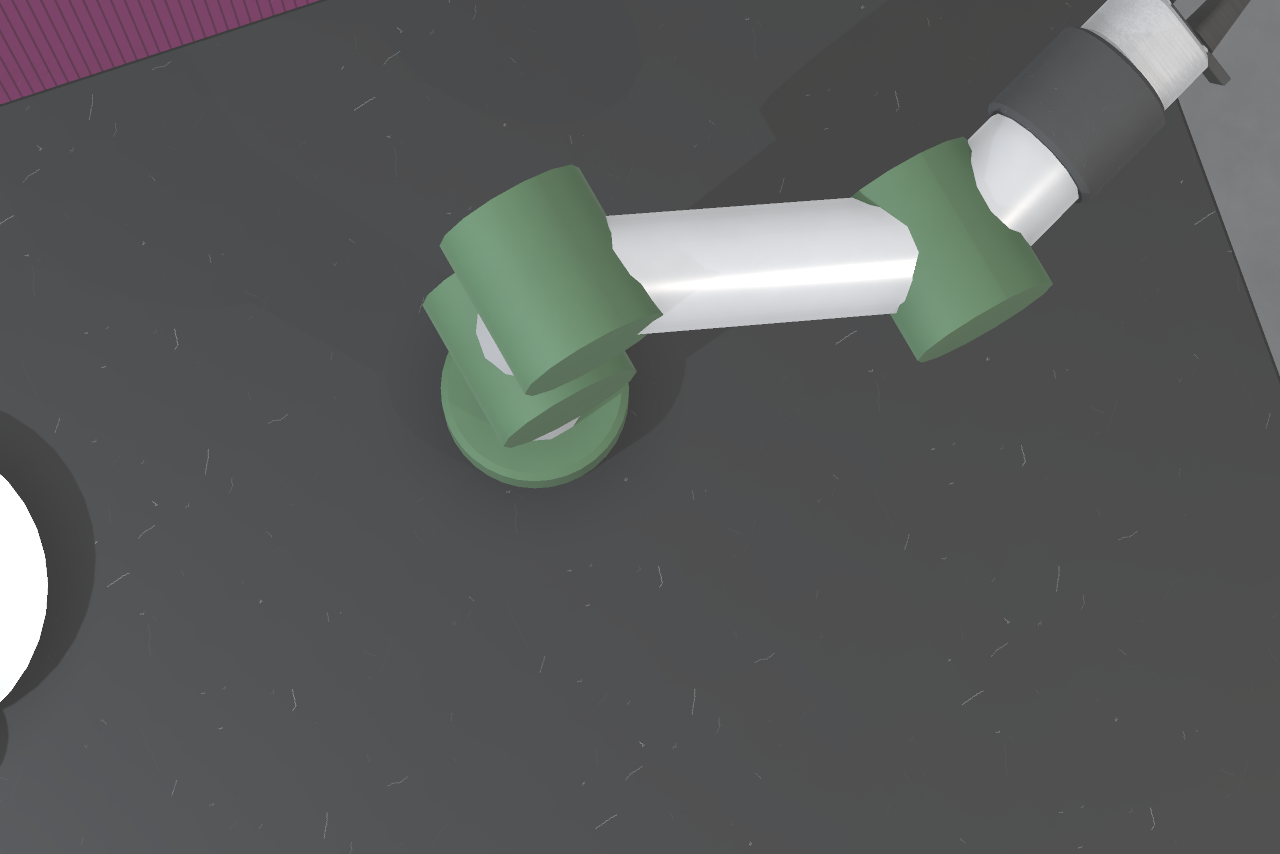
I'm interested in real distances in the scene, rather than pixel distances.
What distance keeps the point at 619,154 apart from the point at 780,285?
341mm

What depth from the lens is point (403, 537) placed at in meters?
2.58

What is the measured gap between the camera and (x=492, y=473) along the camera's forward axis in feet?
8.42

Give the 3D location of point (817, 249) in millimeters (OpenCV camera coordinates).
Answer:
(90, -90, 2303)

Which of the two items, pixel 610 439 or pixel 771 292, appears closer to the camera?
pixel 771 292

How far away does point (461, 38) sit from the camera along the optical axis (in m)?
2.63

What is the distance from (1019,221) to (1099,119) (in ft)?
0.22

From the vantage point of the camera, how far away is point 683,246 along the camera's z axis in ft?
7.50

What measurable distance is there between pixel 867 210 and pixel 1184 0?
125.5cm

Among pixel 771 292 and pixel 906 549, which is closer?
pixel 771 292

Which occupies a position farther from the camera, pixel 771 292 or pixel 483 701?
pixel 483 701

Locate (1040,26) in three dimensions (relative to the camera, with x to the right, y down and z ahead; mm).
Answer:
(233, -233, 2632)

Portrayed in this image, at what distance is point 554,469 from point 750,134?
234 millimetres

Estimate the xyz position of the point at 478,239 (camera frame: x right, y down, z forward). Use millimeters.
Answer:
(-81, -94, 2266)

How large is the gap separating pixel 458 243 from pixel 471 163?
1.138ft

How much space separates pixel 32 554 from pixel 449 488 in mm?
239

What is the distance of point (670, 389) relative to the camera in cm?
259.6

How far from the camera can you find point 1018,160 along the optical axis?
2.33m

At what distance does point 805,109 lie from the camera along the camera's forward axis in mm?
2623

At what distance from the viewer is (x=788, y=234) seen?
2.30 m

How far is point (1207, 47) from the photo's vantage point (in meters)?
2.38
